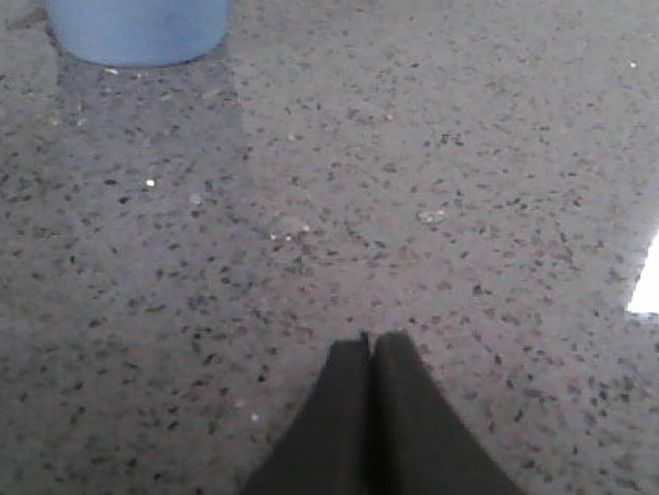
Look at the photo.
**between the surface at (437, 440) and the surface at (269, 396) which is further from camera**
surface at (269, 396)

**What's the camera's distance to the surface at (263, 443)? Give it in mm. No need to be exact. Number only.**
146

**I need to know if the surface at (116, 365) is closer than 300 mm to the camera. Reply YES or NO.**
YES

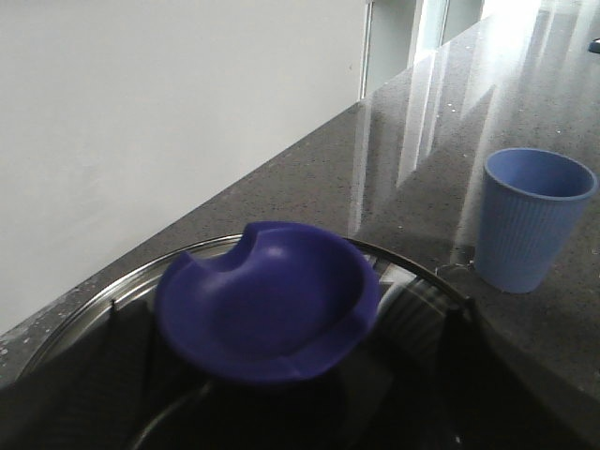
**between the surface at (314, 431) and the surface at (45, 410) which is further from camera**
surface at (314, 431)

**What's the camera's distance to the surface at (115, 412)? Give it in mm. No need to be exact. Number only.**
89

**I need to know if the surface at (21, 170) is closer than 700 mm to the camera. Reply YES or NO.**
YES

